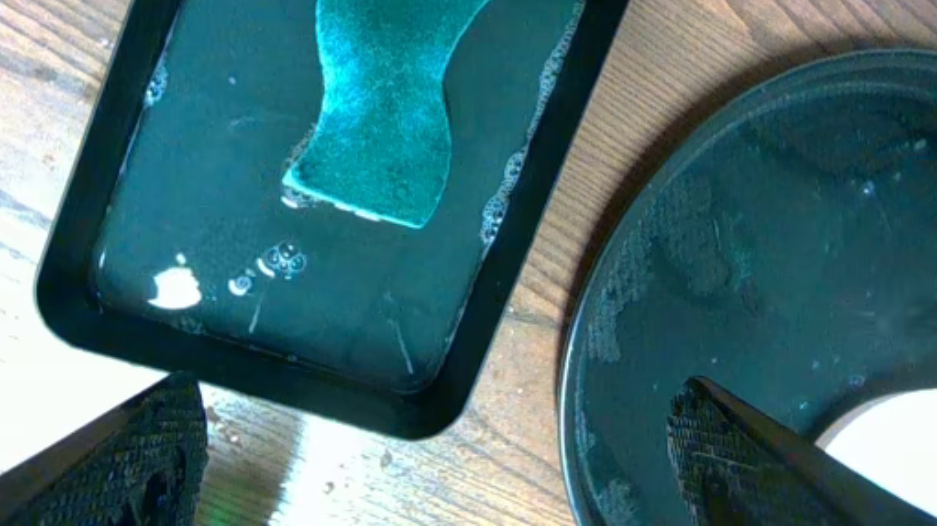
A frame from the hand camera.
**Question:** Sideways, where's the round tray at pixel (x=802, y=233) compared to the fingertips (cm)?
**Answer:** Something like 20.3 centimeters to the right.

**Question:** I need to line up with the rectangular tray at pixel (x=88, y=250). How far sideways (cm)?
**Answer:** Approximately 15.5 centimeters to the left.

**Question:** What's the approach distance from the fingertips to the rectangular tray at pixel (x=88, y=250) (cm)?
**Answer:** Around 15.6 centimeters forward.

